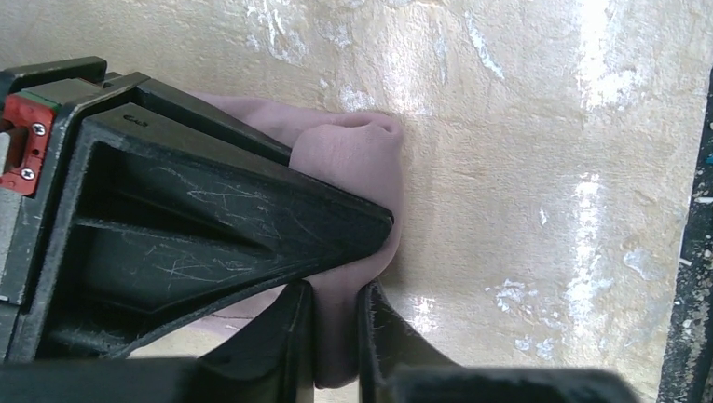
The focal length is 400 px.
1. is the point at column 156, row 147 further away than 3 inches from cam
yes
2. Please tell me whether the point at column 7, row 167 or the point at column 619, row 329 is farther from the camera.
the point at column 619, row 329
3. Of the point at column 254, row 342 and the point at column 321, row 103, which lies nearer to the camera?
the point at column 254, row 342
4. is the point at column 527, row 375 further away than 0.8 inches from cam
yes
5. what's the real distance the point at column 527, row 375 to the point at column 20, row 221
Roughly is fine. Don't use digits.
four inches
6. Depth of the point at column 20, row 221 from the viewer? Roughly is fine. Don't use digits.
three inches
